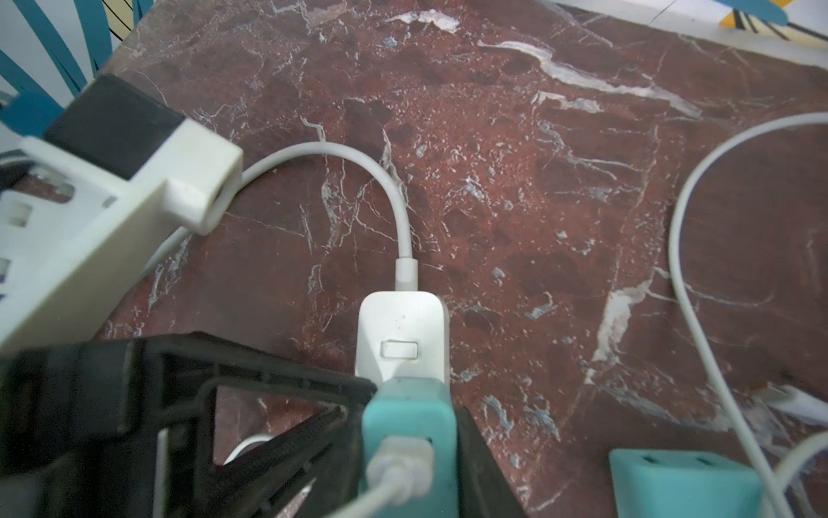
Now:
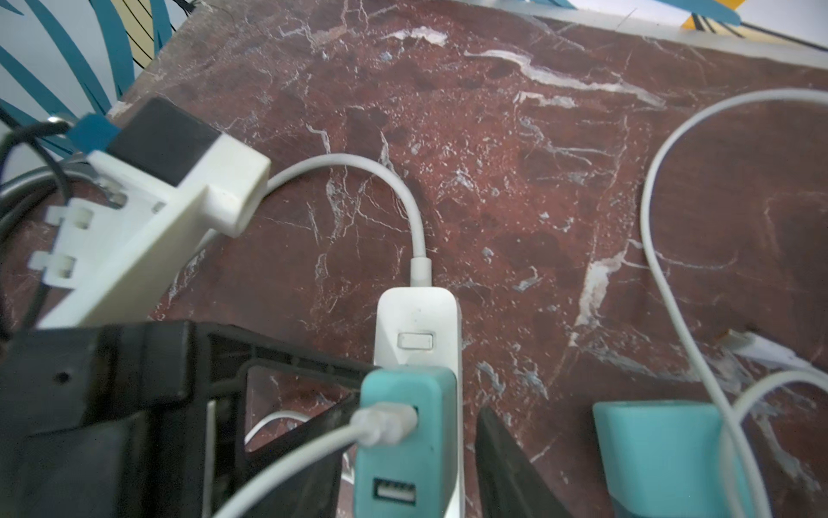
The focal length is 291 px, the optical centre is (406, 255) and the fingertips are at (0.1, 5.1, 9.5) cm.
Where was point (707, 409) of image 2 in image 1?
[746, 474]
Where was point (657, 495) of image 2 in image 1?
out of view
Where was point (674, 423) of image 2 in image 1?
[707, 487]
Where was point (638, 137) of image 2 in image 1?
[670, 151]
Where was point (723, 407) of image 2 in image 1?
[765, 473]
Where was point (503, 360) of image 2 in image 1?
[512, 395]
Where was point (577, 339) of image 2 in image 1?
[593, 376]
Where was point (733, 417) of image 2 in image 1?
[776, 485]
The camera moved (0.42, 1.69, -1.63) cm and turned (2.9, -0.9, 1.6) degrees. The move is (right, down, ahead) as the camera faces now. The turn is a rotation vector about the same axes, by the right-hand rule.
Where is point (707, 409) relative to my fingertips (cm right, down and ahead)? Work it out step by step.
In image 1: (746, 474)
Lens distortion: small
Corrected for the turn = (746, 474) rotated by (-2.9, 0.9, -1.6) degrees = (778, 492)
Shift in y = 492 - 409 = 83 px
Pixels from centre = 492 - 255 = 237 px
Depth = (focal length * move down - pixels from centre * move ahead) / shift = (291 * 1.69 - 237 * (-1.63)) / 83 = (491.79 - (-386.31)) / 83 = 878.1 / 83 = 10.6 cm
Right of the camera ≈ 11.0 cm
Down from the camera ≈ 5.2 cm
Offset = (right, down, depth) - fingertips = (11.0, 5.2, 10.6) - (0.1, 5.1, 9.5) = (10.9, 0.1, 1.1) cm
Would closing now pinch that exact spot? no
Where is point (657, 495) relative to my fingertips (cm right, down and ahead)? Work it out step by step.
In image 1: out of view, so can't triangulate
Estimated depth ≈ 10.3 cm
Right of the camera ≈ 8.9 cm
Down from the camera ≈ 7.9 cm
Offset = (right, down, depth) - fingertips = (8.9, 7.9, 10.3) - (0.1, 5.1, 9.5) = (8.8, 2.8, 0.8) cm
Would closing now pinch that exact spot? no
